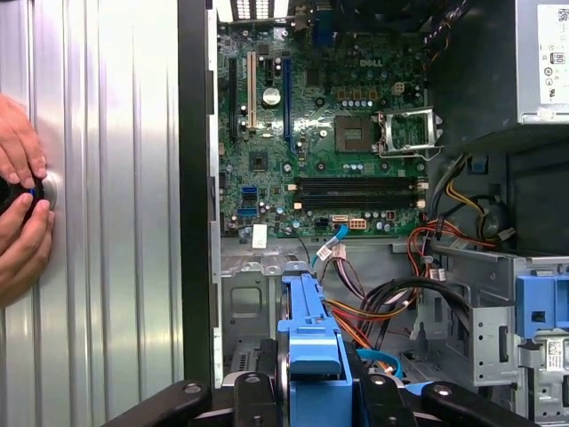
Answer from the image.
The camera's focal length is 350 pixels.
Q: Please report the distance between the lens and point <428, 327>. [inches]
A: about 15 inches
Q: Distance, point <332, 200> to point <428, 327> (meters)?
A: about 0.17 meters
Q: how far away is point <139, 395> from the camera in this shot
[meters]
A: about 0.41 meters
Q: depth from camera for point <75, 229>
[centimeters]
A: about 41 centimeters
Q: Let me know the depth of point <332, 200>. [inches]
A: about 16 inches
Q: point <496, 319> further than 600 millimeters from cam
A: no
